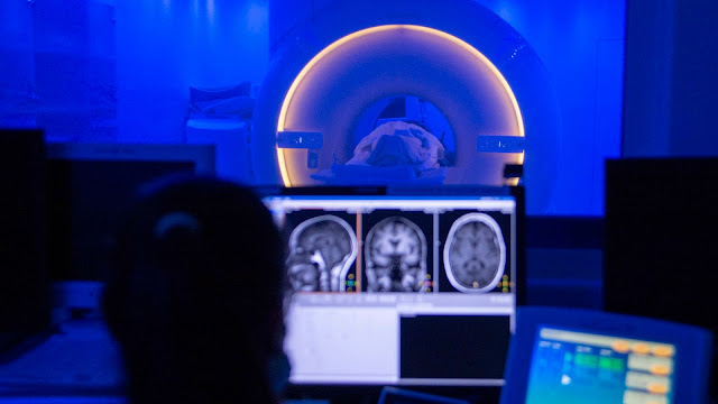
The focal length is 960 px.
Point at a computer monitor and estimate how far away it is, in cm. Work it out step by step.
Location: (401, 285)
Opposite edges: (288, 290), (522, 285)
Apparent span = √((522 - 288)² + (290 - 285)²) = 234 px
Real span ≈ 47.0 cm
Depth = focal length × real span / apparent span = 960 × 47.0 / 234 = 192.8 cm
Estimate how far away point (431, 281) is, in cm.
192.8
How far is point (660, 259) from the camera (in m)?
1.892
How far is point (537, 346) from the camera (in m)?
1.773
